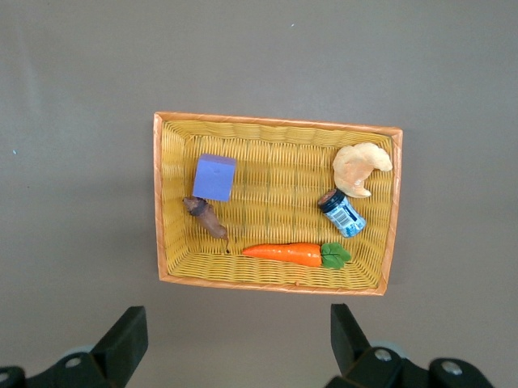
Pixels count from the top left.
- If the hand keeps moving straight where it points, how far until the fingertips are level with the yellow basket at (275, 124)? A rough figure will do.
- 34 cm
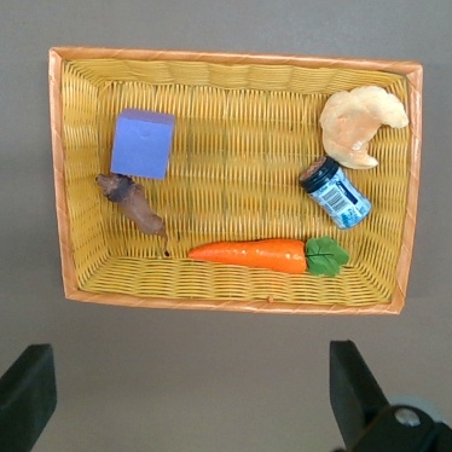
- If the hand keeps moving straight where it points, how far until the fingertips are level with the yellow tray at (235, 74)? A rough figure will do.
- 36 cm
